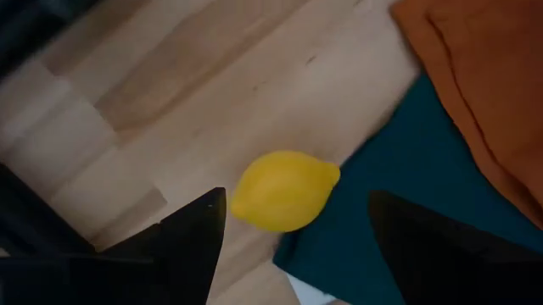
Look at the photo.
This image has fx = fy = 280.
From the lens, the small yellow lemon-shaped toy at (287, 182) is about 144 mm away.
